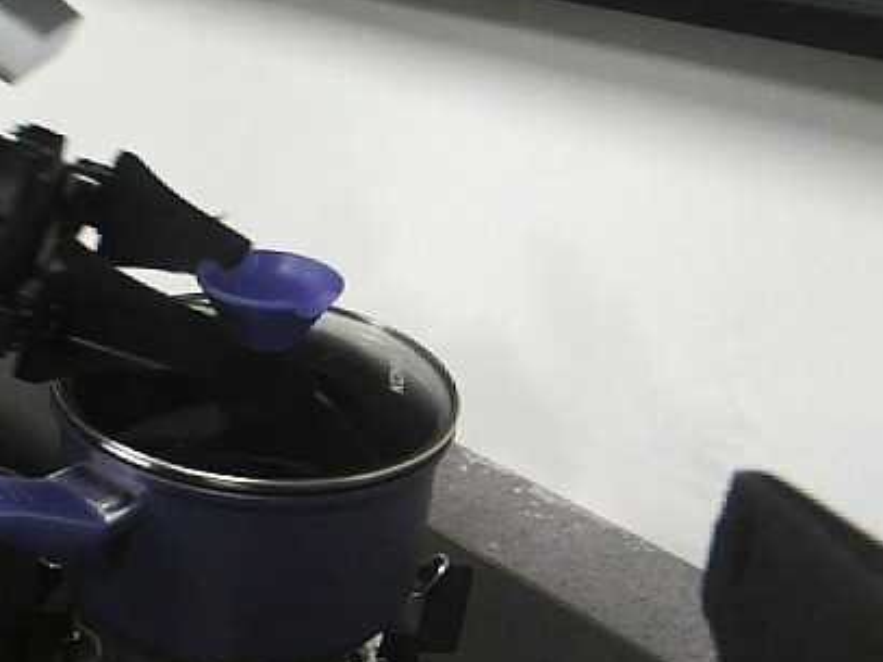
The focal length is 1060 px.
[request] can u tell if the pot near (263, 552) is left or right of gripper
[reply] Left.
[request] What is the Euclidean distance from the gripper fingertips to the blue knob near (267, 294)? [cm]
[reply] 31.2 centimetres.
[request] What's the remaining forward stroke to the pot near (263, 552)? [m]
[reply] 0.228 metres.
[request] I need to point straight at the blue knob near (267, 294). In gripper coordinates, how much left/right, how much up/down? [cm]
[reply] Left: 2.4 centimetres; down: 8.9 centimetres.
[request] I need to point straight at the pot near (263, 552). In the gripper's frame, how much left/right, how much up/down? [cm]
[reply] Left: 2.4 centimetres; down: 16.2 centimetres.
